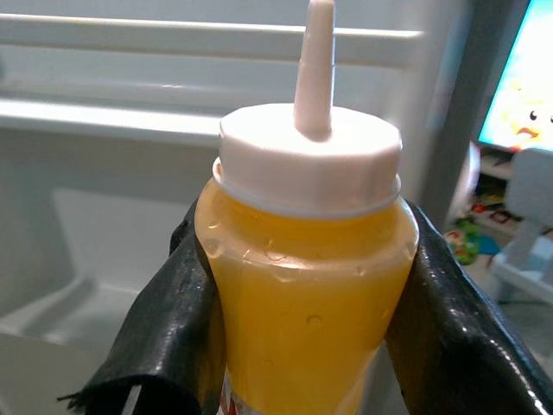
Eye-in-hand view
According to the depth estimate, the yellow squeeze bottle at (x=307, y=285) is 6 centimetres from the camera.
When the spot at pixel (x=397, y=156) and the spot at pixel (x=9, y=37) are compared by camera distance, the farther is the spot at pixel (x=9, y=37).
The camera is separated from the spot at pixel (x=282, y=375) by 7 centimetres.
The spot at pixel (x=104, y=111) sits 21 centimetres from the camera.
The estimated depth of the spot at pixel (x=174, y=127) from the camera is 20 centimetres.
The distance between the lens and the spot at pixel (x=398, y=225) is 7 centimetres.
